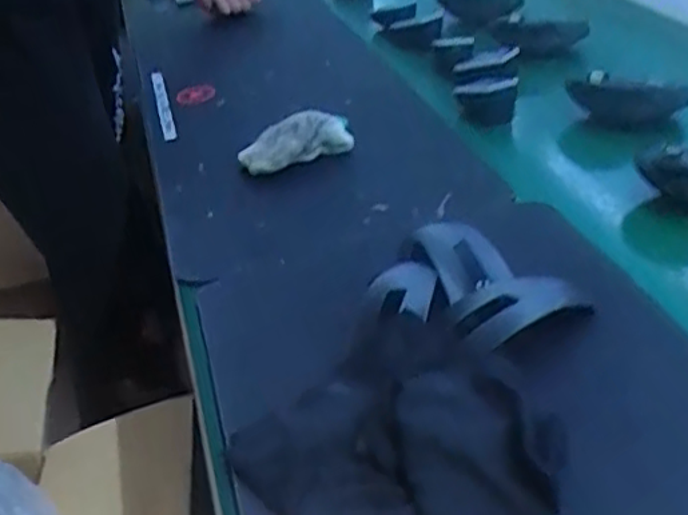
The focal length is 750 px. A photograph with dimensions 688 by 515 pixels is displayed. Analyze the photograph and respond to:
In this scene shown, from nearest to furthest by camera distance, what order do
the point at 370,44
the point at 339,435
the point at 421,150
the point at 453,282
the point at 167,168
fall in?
1. the point at 339,435
2. the point at 453,282
3. the point at 421,150
4. the point at 167,168
5. the point at 370,44

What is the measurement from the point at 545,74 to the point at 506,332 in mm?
534

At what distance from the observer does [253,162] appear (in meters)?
0.716

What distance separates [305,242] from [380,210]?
2.84 inches

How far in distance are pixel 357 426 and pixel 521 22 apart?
26.29 inches

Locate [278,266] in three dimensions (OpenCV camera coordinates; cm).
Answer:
(-5.2, 0.7, 59.7)

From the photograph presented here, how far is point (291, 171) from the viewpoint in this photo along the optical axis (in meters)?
0.735

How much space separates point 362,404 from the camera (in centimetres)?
45.3

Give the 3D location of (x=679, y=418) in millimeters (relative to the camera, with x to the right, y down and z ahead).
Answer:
(200, 96, 456)

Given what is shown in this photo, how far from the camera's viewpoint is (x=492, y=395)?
17.10 inches

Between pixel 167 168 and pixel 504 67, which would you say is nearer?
pixel 167 168

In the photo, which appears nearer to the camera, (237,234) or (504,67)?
(237,234)

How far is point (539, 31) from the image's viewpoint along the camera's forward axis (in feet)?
3.041

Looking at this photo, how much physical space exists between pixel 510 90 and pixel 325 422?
18.19 inches

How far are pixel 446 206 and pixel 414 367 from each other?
224mm

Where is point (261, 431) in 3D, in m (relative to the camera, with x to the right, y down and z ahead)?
(-0.052, 0.109, 0.469)

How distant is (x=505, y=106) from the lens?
2.601ft

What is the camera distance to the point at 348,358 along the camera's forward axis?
48.7 centimetres

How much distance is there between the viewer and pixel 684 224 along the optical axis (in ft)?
2.064

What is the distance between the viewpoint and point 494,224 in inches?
25.41

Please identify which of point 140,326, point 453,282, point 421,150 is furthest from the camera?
point 140,326

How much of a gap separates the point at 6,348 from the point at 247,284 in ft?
1.470

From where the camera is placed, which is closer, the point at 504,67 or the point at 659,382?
the point at 659,382
